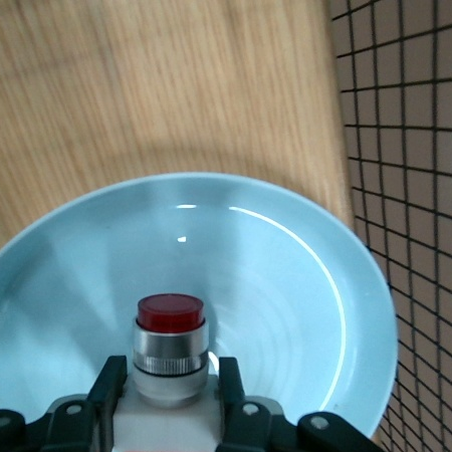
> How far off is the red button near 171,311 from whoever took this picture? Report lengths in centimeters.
approximately 13.1 centimeters
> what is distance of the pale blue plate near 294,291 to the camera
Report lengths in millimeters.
approximately 165 millimeters
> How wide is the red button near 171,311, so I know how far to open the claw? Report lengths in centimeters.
approximately 2.2 centimeters
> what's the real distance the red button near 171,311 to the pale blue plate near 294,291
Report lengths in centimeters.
approximately 6.0 centimeters
